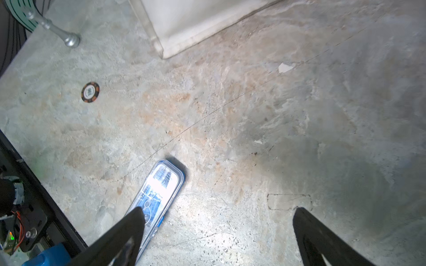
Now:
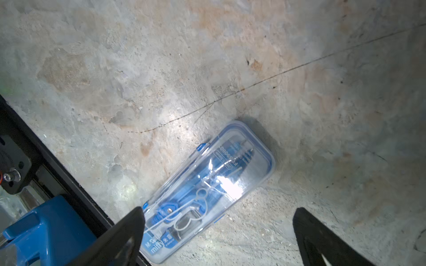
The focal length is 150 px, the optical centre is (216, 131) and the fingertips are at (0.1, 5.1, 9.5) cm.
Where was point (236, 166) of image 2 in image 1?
[164, 182]
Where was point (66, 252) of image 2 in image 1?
out of view
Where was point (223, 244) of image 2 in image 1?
[169, 247]
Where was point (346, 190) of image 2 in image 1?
[224, 183]
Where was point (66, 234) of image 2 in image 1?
out of view
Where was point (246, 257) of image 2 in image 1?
[185, 253]
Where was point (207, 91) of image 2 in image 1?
[150, 149]
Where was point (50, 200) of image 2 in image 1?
[52, 247]
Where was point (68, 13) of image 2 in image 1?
[86, 129]
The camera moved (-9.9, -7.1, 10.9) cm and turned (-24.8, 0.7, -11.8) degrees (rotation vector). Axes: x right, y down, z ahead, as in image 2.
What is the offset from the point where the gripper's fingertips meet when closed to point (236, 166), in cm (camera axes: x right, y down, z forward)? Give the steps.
In image 1: (164, 182)
Lens distortion: small
Without the rotation = (164, 182) rotated by (24.8, -0.7, 11.8) degrees = (161, 104)
Parallax in x = 161 - 236 = -75 px
Pixels from centre = 161 - 216 = -55 px
Depth = (focal length × move right - pixels from centre × move ahead) / parallax = (150 × (-9.9) - (-55) × 10.9) / (-75) = (-1485 - (-599.5)) / (-75) = -885.5 / (-75) = 11.8 cm
Right of the camera ≈ 1.6 cm
Down from the camera ≈ 2.5 cm
Offset = (right, down, depth) - fingertips = (1.6, 2.5, 11.8) - (0.1, 5.1, 9.5) = (1.5, -2.6, 2.3) cm
Between the fingers? no
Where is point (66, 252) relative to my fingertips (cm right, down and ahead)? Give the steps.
In image 1: out of view, so can't triangulate
Depth ≈ 15.3 cm
Right of the camera ≈ -15.4 cm
Down from the camera ≈ 11.5 cm
Offset = (right, down, depth) - fingertips = (-15.4, 11.5, 15.3) - (0.1, 5.1, 9.5) = (-15.5, 6.4, 5.8) cm
Between the fingers? no
